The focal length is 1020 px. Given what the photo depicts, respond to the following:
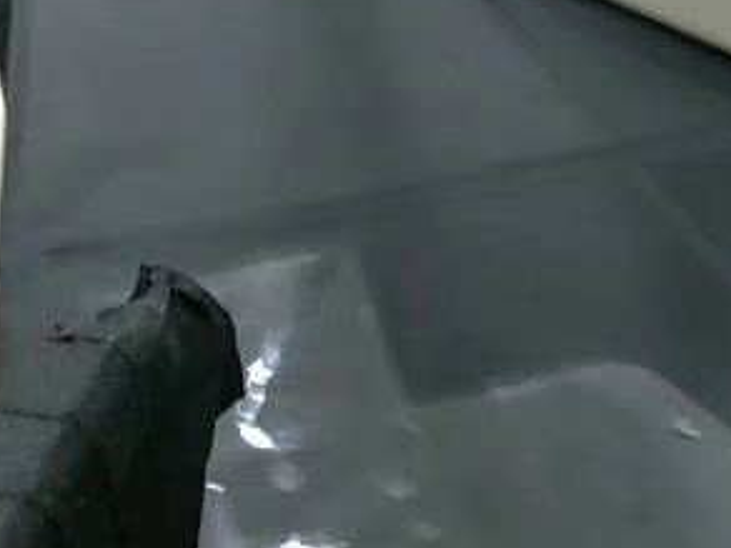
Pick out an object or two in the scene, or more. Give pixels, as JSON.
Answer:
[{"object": "shiny clear plastic sheet", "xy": [506, 521]}]

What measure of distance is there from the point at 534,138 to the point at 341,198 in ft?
0.180

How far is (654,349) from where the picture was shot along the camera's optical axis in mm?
197

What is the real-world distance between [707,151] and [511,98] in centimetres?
5.5

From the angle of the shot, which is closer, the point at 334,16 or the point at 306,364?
the point at 306,364

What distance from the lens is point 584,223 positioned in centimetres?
23.1

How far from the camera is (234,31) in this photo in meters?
0.319

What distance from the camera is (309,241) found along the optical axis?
231 millimetres

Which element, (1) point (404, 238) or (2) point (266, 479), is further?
(1) point (404, 238)

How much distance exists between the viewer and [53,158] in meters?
0.264

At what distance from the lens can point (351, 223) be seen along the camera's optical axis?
235mm

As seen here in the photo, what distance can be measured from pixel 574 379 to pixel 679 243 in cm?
5.1

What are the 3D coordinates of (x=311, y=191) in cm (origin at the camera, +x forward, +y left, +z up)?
(24.6, 1.2, 2.0)

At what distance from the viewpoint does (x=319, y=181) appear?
0.249 metres

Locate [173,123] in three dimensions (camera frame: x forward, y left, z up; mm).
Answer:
(274, 49, 39)

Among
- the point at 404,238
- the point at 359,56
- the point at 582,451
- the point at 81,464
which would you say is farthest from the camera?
the point at 359,56

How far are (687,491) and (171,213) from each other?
13.0cm

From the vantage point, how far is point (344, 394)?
193mm
